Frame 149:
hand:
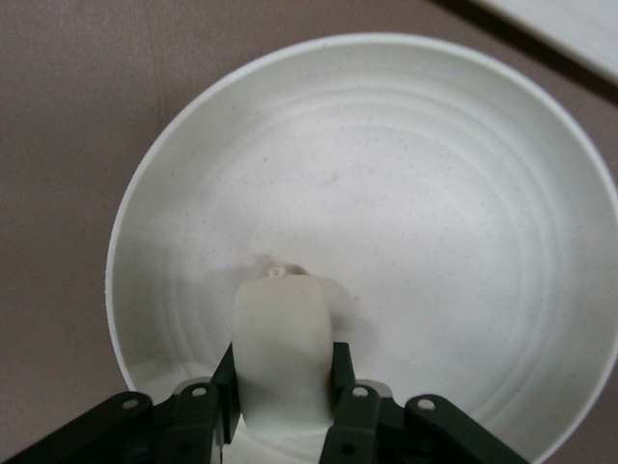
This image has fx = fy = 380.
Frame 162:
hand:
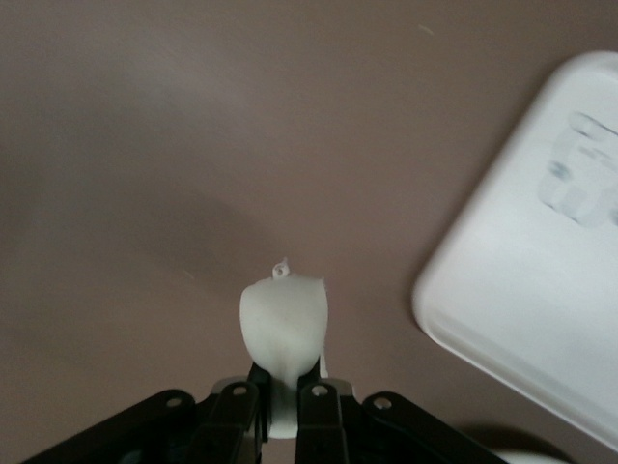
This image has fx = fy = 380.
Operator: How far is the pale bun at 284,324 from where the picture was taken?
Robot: Maybe 136 mm.
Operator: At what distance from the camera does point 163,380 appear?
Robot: The camera is 297 mm from point 163,380.
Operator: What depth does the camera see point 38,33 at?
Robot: I'd estimate 270 mm.
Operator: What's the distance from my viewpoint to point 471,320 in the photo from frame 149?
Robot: I'd estimate 163 mm.
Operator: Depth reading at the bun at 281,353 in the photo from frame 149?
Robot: That's 132 mm.
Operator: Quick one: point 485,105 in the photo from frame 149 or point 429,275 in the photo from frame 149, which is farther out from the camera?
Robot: point 429,275 in the photo from frame 149
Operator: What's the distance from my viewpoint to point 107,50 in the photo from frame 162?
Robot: Roughly 267 mm.
